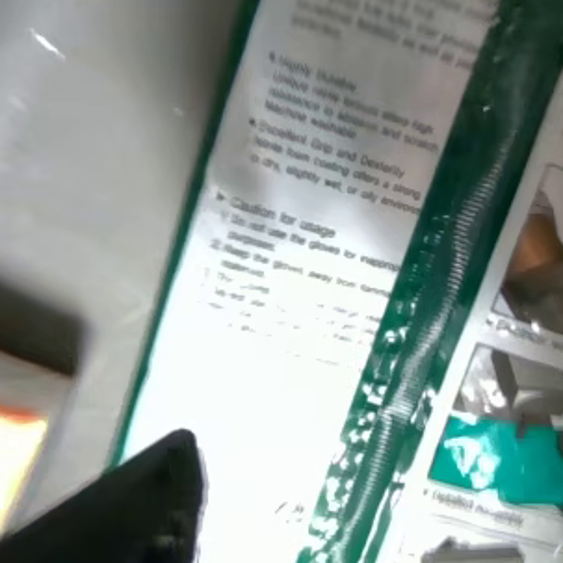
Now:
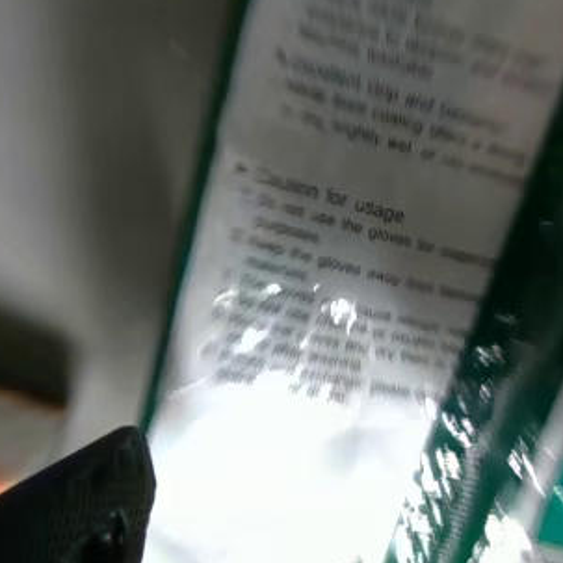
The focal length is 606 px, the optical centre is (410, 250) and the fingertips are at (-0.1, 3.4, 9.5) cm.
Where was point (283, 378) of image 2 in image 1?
[244, 351]
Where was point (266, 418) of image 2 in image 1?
[230, 382]
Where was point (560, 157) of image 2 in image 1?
[443, 194]
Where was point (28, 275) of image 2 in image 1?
[53, 274]
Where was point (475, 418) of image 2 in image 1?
[387, 384]
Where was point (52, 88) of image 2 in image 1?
[86, 138]
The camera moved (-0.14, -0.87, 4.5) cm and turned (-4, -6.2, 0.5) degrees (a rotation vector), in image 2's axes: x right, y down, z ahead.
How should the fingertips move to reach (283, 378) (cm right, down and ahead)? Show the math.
Same point in image 1: (244, 351)
Lens distortion: small
Without the rotation = (244, 351) rotated by (4, 6.2, -0.5) degrees = (315, 307)
Shift in y = 307 - 378 = -71 px
Pixels from centre = 307 - 250 = 57 px
Depth = (focal length × move down - pixels from centre × move ahead) / shift = (606 × (-0.87) - 57 × 4.5) / (-71) = (-527.22 - 256.5) / (-71) = -783.72 / (-71) = 11.0 cm
Right of the camera = (x - centre x) × depth / focal length = (283 - 410) × 11.0 / 606 = -2.3 cm
Down from the camera = (y - centre y) × depth / focal length = (378 - 250) × 11.0 / 606 = 2.3 cm
From the fingertips = (right, down, depth) - fingertips = (-2.3, 2.3, 11.0) - (-0.1, 3.4, 9.5) = (-2.2, -1.1, 1.5) cm
Between the fingers? no
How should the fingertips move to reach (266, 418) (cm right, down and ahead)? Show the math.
Same point in image 1: (230, 382)
Lens distortion: small
Without the rotation = (230, 382) rotated by (4, 6.2, -0.5) degrees = (302, 337)
Shift in y = 337 - 418 = -81 px
Pixels from centre = 337 - 250 = 87 px
Depth = (focal length × move down - pixels from centre × move ahead) / shift = (606 × (-0.87) - 87 × 4.5) / (-81) = (-527.22 - 391.5) / (-81) = -918.72 / (-81) = 11.3 cm
Right of the camera = (x - centre x) × depth / focal length = (266 - 410) × 11.3 / 606 = -2.7 cm
Down from the camera = (y - centre y) × depth / focal length = (418 - 250) × 11.3 / 606 = 3.1 cm
From the fingertips = (right, down, depth) - fingertips = (-2.7, 3.1, 11.3) - (-0.1, 3.4, 9.5) = (-2.6, -0.3, 1.8) cm
Between the fingers? no
